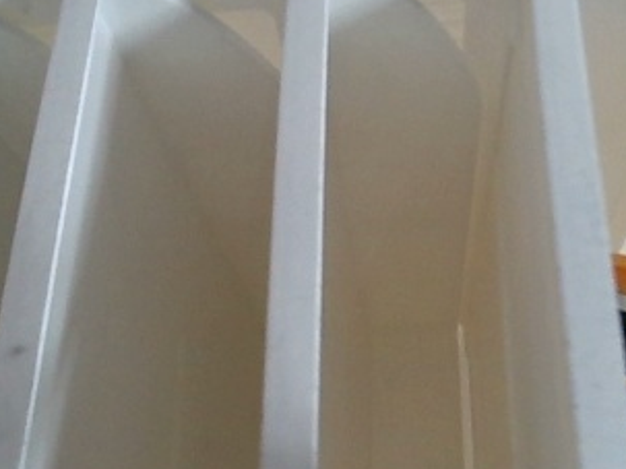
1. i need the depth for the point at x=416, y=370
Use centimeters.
roughly 50 cm
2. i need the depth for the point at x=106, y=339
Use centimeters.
roughly 23 cm
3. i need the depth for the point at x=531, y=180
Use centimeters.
roughly 22 cm
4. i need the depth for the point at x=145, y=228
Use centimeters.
roughly 26 cm
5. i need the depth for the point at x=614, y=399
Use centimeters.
roughly 17 cm
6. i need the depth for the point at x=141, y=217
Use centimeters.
roughly 26 cm
